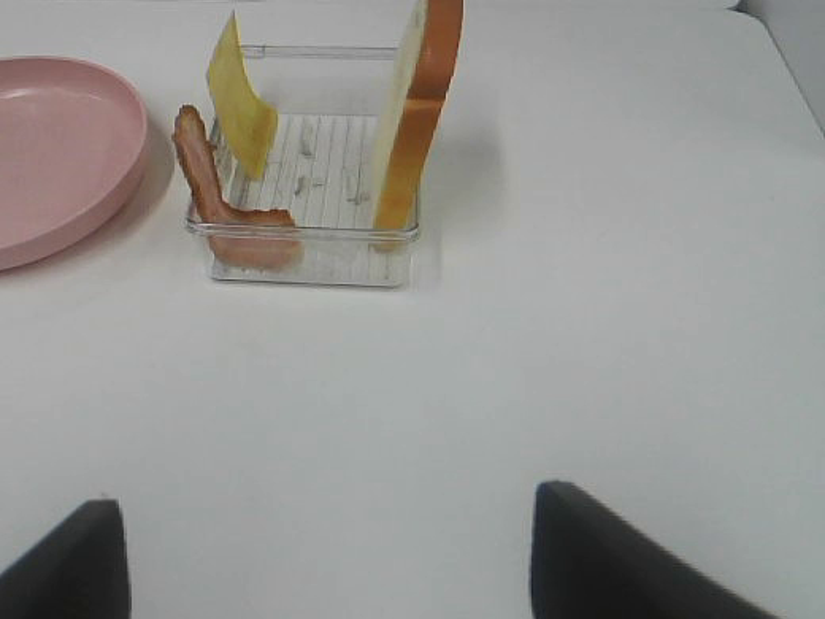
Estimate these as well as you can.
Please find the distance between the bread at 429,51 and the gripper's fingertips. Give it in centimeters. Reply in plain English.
About 33.6 cm straight-line.
